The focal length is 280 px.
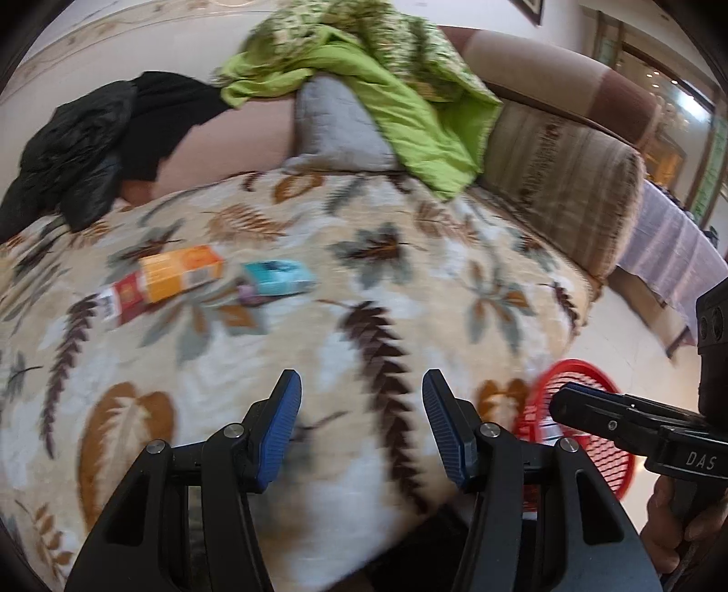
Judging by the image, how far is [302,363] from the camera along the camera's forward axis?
0.255m

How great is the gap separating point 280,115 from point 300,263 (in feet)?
1.688

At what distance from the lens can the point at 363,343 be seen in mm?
281

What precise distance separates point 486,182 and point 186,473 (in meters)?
0.826

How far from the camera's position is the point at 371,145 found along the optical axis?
1.920 feet

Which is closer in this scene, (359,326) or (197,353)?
(197,353)

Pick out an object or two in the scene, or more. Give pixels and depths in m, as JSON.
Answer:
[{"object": "blanket", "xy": [364, 283], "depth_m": 0.350}]

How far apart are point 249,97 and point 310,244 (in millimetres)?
517

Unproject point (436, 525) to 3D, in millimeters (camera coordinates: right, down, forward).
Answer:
(64, 192, 180)

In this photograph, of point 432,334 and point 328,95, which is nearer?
point 432,334

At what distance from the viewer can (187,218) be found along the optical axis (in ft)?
1.323

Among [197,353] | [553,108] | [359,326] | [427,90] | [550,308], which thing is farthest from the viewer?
[427,90]

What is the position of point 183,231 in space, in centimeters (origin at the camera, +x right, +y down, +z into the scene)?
(-28.8, -11.5, 37.3)

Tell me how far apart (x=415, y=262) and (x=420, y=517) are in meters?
0.321

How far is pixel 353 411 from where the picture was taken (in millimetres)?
227

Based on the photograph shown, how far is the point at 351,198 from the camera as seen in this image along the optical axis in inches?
20.84

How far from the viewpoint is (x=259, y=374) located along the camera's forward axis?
23.8 cm

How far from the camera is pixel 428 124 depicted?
0.612 metres
